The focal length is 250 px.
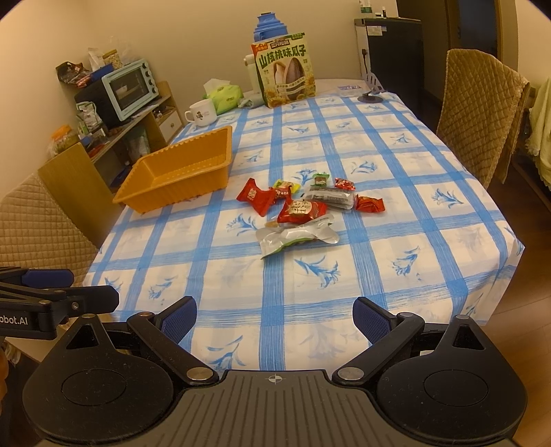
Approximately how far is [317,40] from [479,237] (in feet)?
4.687

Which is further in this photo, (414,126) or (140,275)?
(414,126)

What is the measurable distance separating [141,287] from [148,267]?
0.043 metres

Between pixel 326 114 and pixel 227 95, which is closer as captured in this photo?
pixel 326 114

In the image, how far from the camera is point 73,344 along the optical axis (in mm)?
58

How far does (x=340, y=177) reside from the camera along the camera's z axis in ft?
1.522

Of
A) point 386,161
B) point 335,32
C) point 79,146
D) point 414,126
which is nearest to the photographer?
point 386,161

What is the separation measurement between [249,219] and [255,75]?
32.19 inches

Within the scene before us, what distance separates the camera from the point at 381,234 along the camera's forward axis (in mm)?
353

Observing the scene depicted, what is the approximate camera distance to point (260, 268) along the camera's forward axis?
1.175ft

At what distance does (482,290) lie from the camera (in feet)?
0.887

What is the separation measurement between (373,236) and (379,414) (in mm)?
336

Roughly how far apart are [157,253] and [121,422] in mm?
431

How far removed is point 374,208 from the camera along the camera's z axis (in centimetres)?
37.7

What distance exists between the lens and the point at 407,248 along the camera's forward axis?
0.326 m

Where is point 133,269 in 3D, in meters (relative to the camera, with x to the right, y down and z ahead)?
(-0.254, 0.056, 0.412)

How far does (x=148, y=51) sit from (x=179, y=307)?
181.4cm

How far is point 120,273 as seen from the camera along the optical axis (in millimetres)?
413

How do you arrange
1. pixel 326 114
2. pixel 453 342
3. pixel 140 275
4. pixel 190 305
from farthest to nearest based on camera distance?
1. pixel 326 114
2. pixel 140 275
3. pixel 190 305
4. pixel 453 342

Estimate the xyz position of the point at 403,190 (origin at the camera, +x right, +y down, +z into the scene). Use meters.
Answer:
(0.225, -0.083, 0.407)

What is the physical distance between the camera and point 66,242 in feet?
2.804

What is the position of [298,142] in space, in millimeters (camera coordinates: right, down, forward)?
(55, -231, 593)

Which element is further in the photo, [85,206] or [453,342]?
[85,206]
